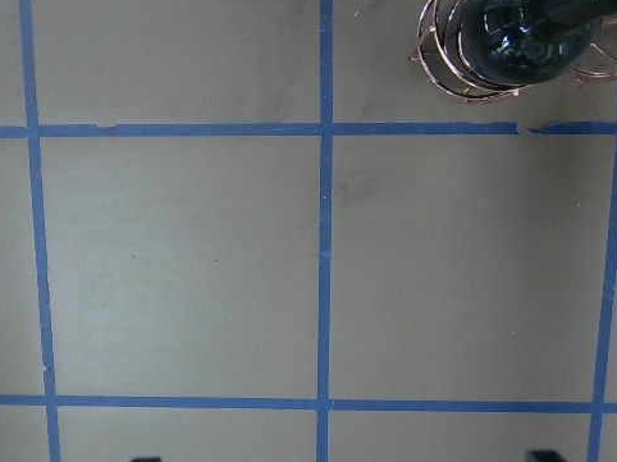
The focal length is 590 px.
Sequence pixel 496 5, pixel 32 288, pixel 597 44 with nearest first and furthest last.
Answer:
pixel 496 5 < pixel 597 44 < pixel 32 288

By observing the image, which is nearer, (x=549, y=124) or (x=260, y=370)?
(x=549, y=124)

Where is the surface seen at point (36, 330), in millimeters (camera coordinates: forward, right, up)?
(518, -241, -88)

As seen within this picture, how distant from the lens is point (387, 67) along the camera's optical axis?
0.477 m

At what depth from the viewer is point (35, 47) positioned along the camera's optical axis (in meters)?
0.483

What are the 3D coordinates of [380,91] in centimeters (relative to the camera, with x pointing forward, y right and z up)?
(48.0, 5.8, 11.2)

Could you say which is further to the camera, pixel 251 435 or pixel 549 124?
pixel 251 435

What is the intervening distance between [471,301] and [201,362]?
0.240 metres

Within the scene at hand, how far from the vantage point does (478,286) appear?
0.501 metres

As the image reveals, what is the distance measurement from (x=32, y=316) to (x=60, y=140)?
0.158 m

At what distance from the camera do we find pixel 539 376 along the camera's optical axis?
0.512m

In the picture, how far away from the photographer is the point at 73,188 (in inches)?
19.62

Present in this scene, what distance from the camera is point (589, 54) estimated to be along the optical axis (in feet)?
1.547

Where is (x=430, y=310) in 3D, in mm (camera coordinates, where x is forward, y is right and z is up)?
(506, 104, -68)

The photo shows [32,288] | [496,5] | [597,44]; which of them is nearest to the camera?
[496,5]

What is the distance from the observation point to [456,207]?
19.38 inches

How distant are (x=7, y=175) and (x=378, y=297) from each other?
0.332 meters

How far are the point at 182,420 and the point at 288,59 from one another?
327 millimetres

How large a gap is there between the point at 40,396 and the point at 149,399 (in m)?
0.099

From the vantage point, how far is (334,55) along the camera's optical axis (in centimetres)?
47.7

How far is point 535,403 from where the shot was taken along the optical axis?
1.690ft

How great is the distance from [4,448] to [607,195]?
22.65 inches
